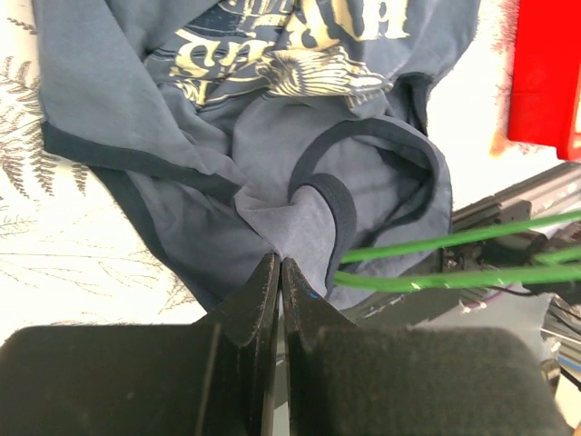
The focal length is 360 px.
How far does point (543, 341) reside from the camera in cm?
70.6

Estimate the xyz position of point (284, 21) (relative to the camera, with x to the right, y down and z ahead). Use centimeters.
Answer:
(0.1, -11.9, 21.1)

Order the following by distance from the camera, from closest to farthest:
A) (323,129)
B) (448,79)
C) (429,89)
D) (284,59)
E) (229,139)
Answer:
(284,59) < (229,139) < (323,129) < (429,89) < (448,79)

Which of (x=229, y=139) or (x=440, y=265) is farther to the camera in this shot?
(x=440, y=265)

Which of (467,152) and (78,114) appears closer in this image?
(78,114)

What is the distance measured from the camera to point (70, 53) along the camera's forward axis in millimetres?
164

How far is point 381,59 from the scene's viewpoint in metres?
0.219

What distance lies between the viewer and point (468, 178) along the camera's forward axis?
0.435 meters

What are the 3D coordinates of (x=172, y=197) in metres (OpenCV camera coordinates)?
(-0.077, -0.017, 0.249)

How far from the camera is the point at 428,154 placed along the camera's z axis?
322mm

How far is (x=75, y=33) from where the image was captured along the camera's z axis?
16.1 cm

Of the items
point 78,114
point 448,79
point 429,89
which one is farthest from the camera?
point 448,79

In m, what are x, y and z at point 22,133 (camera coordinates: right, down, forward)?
(-0.151, -0.051, 0.203)

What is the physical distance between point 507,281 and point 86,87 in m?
0.248

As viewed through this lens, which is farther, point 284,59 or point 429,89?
point 429,89

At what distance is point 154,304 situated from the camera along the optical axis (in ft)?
0.888

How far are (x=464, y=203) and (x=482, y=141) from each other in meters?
0.077

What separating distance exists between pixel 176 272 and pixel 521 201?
0.505m

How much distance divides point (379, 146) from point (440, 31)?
0.103m

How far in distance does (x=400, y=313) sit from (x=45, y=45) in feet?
1.382

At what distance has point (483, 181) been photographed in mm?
453

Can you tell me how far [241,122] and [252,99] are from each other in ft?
0.056

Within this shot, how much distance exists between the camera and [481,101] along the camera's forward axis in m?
0.409
